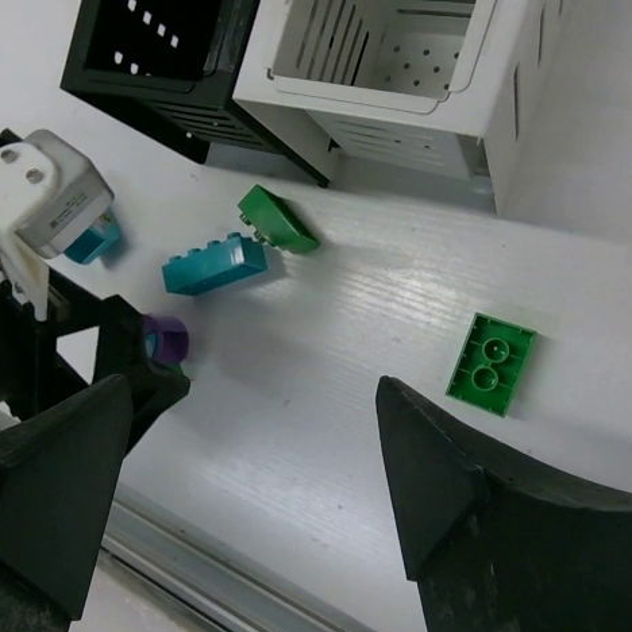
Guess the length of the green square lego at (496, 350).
4.7 centimeters
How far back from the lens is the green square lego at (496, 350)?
27.9 centimeters
